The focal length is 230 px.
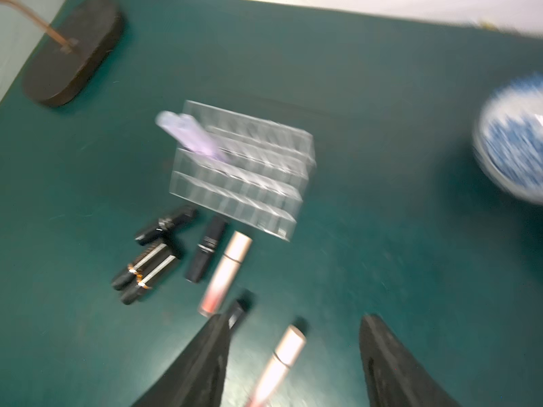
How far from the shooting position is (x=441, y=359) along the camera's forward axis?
0.21 m

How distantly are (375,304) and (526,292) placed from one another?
142 mm

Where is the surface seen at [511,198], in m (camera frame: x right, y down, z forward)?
(0.259, -0.005, 0.227)

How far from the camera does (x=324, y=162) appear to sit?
28.8 cm

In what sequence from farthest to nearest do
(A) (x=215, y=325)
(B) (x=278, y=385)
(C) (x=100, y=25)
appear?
(C) (x=100, y=25)
(B) (x=278, y=385)
(A) (x=215, y=325)

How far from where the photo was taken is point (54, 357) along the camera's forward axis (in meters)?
0.31

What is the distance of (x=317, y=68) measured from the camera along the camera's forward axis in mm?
327

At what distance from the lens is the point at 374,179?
0.879 ft

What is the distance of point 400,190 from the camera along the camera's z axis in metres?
0.26

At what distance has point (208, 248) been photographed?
0.28m

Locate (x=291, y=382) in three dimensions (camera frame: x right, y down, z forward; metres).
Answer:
(0.021, 0.172, 0.239)

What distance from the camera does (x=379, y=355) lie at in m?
0.08

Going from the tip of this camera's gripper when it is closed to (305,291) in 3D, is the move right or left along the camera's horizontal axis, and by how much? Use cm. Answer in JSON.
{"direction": "right", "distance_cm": 3.2}

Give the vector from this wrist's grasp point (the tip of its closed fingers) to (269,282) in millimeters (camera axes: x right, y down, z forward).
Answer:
(-9, 37, 173)

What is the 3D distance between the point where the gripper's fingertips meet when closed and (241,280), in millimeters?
191

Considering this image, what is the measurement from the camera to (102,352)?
29.8 cm

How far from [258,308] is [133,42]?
0.48 m

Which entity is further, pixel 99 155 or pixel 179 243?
pixel 99 155

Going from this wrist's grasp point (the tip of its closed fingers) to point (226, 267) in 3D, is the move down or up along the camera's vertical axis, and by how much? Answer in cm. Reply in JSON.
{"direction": "down", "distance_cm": 2.0}

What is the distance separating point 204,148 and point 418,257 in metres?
0.26

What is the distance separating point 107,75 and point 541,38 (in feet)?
2.15

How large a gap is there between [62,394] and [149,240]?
0.625 ft

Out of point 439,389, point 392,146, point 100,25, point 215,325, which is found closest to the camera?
point 439,389

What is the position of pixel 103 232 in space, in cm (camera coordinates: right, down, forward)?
(-23.6, 3.7, 34.3)

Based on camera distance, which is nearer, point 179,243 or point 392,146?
point 392,146

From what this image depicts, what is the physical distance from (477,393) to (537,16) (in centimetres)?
40.0

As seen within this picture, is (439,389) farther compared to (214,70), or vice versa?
(214,70)
